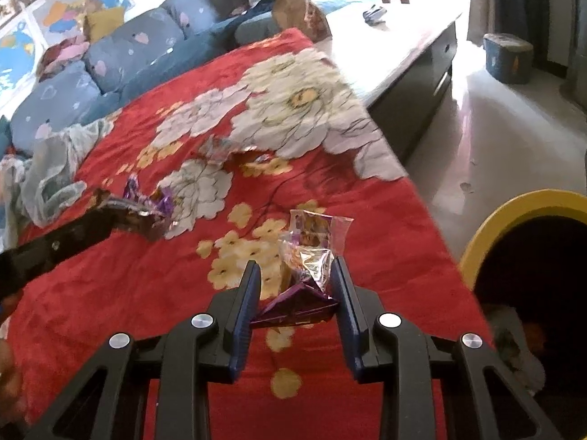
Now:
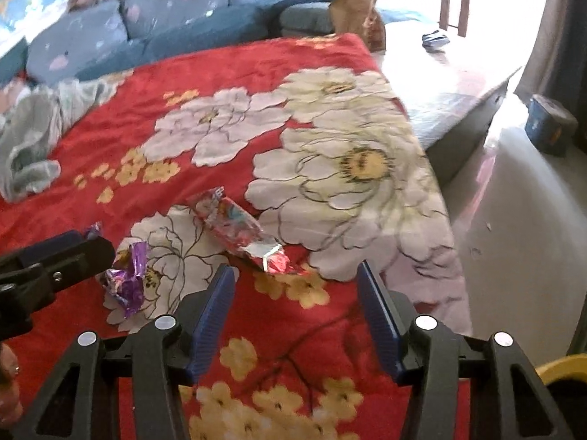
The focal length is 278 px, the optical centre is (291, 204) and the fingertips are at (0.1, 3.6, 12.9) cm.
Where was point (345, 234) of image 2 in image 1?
[294, 133]
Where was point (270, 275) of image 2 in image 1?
[252, 166]
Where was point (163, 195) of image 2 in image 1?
[174, 160]
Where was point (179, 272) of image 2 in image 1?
[195, 189]
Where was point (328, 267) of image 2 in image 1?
[288, 152]
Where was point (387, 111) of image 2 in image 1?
[317, 67]
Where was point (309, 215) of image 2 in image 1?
[271, 132]
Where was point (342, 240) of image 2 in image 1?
[293, 136]
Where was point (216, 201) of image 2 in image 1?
[210, 141]
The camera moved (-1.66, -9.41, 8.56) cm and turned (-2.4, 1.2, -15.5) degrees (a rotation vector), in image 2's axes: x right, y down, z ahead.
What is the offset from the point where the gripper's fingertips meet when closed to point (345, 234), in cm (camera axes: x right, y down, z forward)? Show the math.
Same point in image 1: (294, 133)
Lens distortion: small
With the camera's turn undone = (294, 133) rotated by (2.4, -1.2, 15.5) degrees = (309, 123)
Shift in y = 123 − 234 = -111 px
Pixels from centre = 123 − 204 = -81 px
Depth = (focal length × move down − pixels from centre × move ahead) / shift = (278 × (-9.41) − (-81) × 8.56) / (-111) = (-2615.98 − (-693.36)) / (-111) = -1922.62 / (-111) = 17.3 cm
Right of the camera = (x − centre x) × depth / focal length = (345 − 291) × 17.3 / 278 = 3.4 cm
Down from the camera = (y − centre y) × depth / focal length = (234 − 204) × 17.3 / 278 = 1.9 cm
From the fingertips = (right, down, depth) − fingertips = (3.4, 1.9, 17.3) − (0.1, 3.6, 12.9) = (3.3, -1.7, 4.4) cm
Is that point where the fingertips would close? no
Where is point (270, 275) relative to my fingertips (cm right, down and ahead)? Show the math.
Same point in image 1: (252, 166)
Lens distortion: small
With the camera's turn undone = (252, 166) rotated by (2.4, -1.2, 15.5) degrees = (259, 144)
Shift in y = 144 − 275 = -131 px
Pixels from centre = 144 − 204 = -60 px
Depth = (focal length × move down − pixels from centre × move ahead) / shift = (278 × (-9.41) − (-60) × 8.56) / (-131) = (-2615.98 − (-513.6)) / (-131) = -2102.38 / (-131) = 16.0 cm
Right of the camera ≈ -1.3 cm
Down from the camera ≈ 4.3 cm
From the fingertips = (right, down, depth) − fingertips = (-1.3, 4.3, 16.0) − (0.1, 3.6, 12.9) = (-1.4, 0.7, 3.1) cm
Is that point where the fingertips would close? no
